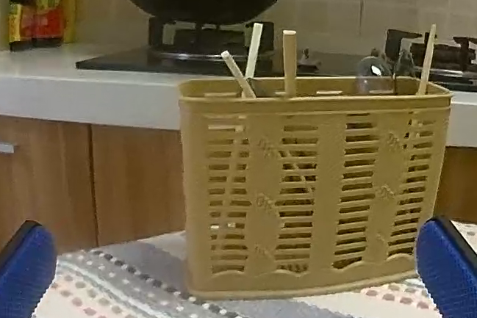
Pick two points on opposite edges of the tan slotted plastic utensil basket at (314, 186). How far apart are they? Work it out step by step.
Actual size: about 16.1 cm
Edge pixels: (314, 77), (318, 292)
Size in pixels = sqrt((318 - 314)^2 + (292 - 77)^2) = 215 px
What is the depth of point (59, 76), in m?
0.505
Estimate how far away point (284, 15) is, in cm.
104.1
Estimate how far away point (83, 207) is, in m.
0.541
